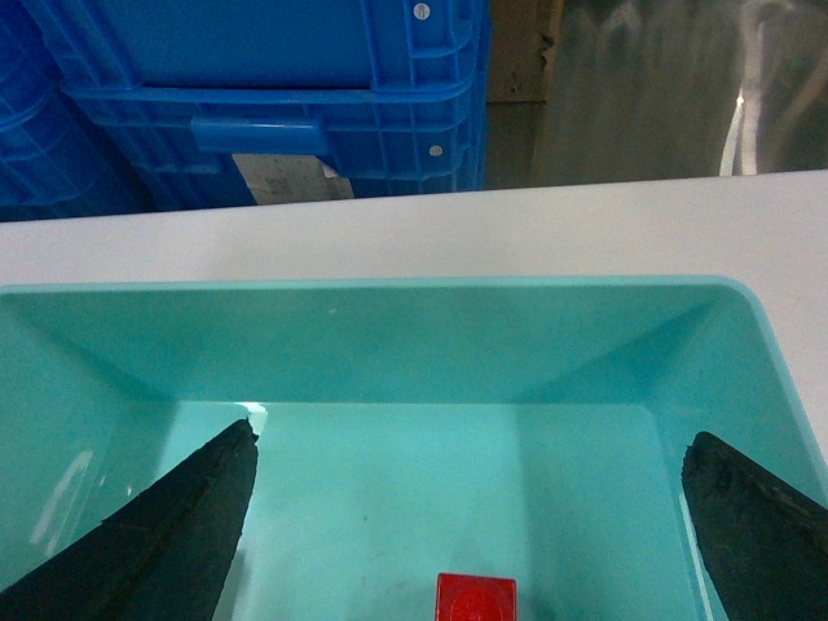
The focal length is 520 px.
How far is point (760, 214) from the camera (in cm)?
34.0
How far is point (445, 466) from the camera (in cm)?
25.8
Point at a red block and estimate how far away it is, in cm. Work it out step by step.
Pixel: (476, 598)
Edges: (436, 597), (516, 597)
Apparent size = 516 - 436 = 80 px
Physical size ≈ 2.8 cm
Depth = focal length · physical size / apparent size = 520 · 2.8 / 80 = 18.2 cm
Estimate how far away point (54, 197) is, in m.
0.435
